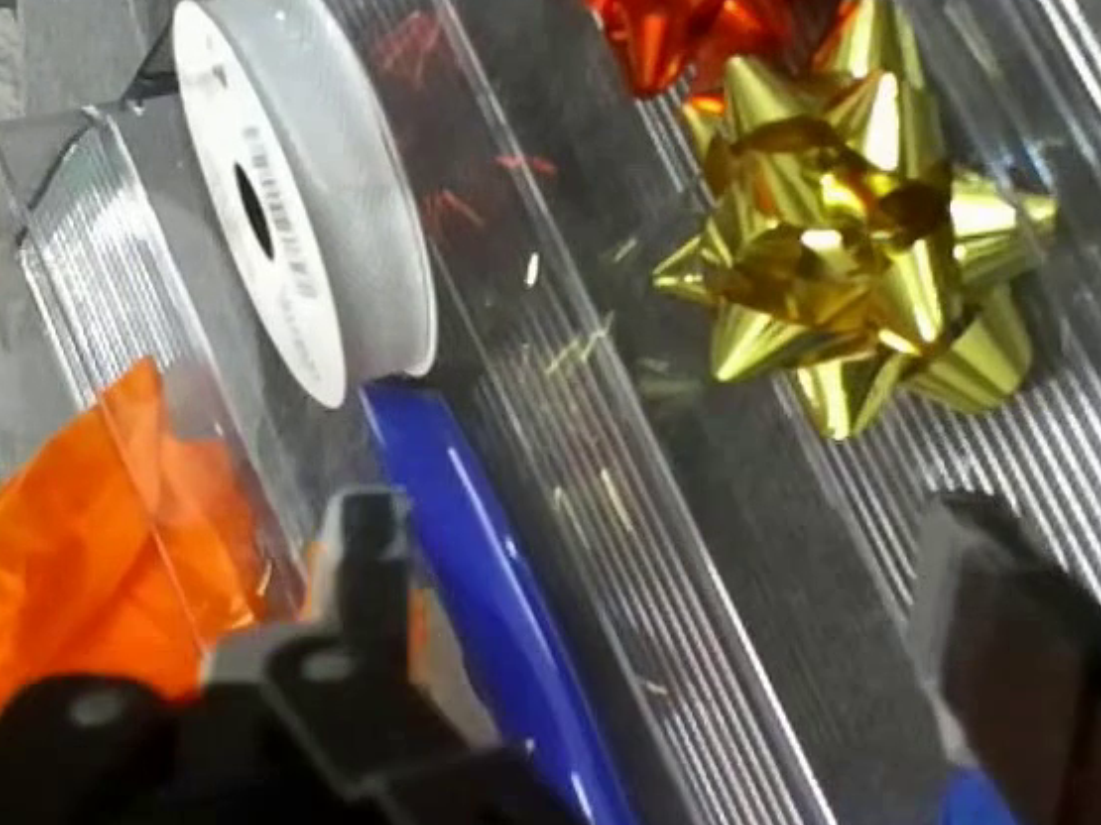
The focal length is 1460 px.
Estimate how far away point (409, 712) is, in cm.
11.6
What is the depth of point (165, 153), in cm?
33.0
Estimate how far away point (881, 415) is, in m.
0.25
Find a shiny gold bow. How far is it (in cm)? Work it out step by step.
Pixel: (859, 248)
Edge pixels: (721, 91), (984, 409)
Span in pixels = √((984 − 721)² + (409 − 91)²) = 413 px
Actual span ≈ 6.8 cm
Depth = focal length × actual span ÷ span in pixels = 1460 × 6.8 ÷ 413 = 24.0 cm
